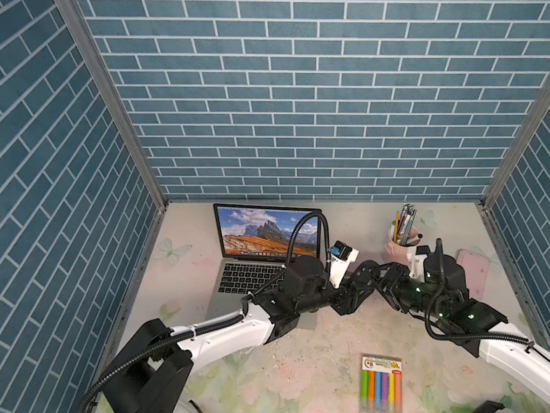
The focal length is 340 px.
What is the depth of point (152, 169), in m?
1.15
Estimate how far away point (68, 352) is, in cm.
79.5
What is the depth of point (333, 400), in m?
0.82
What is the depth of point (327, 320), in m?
0.95
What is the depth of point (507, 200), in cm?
117.0
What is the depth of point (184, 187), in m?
1.23
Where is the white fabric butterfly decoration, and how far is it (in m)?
(166, 244), 1.116 m
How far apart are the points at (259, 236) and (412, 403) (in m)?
0.59
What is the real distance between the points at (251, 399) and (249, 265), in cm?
37.8
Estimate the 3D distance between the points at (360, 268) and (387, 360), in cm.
25.6
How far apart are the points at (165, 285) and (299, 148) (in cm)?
58.9
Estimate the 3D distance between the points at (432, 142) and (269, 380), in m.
0.85
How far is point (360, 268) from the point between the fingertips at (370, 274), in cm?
2.6
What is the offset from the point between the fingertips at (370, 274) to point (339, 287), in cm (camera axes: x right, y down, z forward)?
-7.8, 1.6, -8.1
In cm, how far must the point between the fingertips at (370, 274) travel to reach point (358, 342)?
22.5
